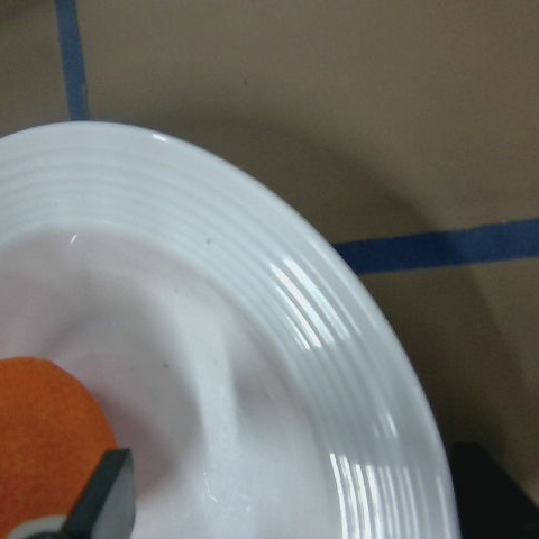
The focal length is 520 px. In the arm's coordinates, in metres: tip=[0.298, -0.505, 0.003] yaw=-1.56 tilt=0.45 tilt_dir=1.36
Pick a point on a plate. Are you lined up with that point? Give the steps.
Plate: at (107, 249)
Spot straight below the gripper: (288, 457)
Offset right in the picture ≈ -0.052 m
Offset up in the picture ≈ 0.066 m
Picture right, in the arm's axes = (cos(yaw), sin(yaw)) = (cos(-1.56), sin(-1.56)) = (0.011, -1.000)
Picture up, in the arm's axes = (-sin(yaw), cos(yaw)) = (1.000, 0.011)
Move = offset right × picture right + offset up × picture up = -0.052 × (0.011, -1.000) + 0.066 × (1.000, 0.011) = (0.065, 0.053) m
New position = tip + move = (0.298, -0.505) + (0.065, 0.053) = (0.363, -0.452) m
Length of the move = √(0.065² + 0.053²) = 0.084 m
Lined up (within 0.02 m)? 0.084 ≥ 0.02, so no
